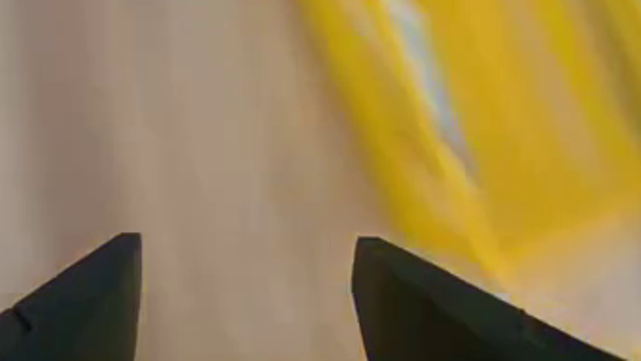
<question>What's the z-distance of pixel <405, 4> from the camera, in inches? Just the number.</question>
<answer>10.6</answer>
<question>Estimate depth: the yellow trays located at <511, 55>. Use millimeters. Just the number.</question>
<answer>283</answer>
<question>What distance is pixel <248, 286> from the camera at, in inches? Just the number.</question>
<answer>8.5</answer>
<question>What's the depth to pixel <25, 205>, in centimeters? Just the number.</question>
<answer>18.7</answer>
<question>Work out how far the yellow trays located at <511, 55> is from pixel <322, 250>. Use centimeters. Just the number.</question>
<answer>12.4</answer>
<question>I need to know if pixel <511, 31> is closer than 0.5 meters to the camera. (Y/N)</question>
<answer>Y</answer>
